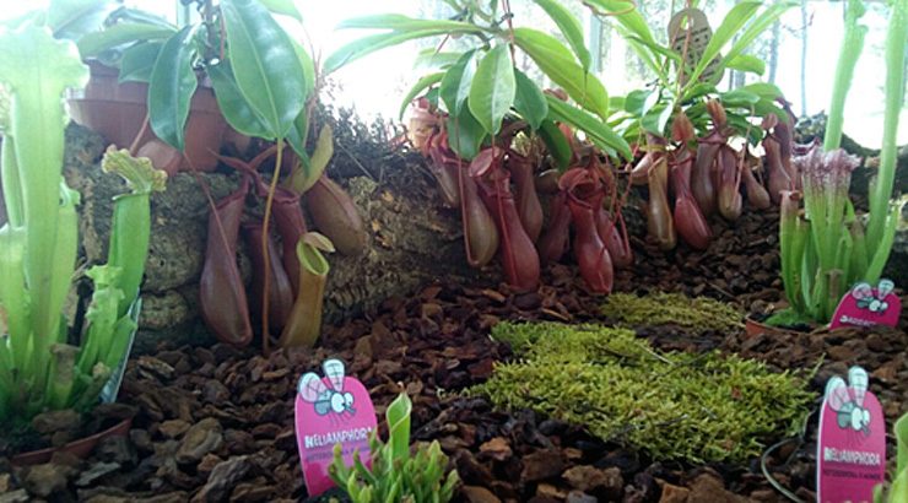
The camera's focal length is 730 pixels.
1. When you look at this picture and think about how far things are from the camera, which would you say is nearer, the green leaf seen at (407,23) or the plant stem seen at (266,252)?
The plant stem.
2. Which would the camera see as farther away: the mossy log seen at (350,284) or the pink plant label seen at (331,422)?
The mossy log.
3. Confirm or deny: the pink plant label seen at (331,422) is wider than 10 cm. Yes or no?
No.
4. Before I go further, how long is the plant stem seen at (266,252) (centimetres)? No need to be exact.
20 cm.
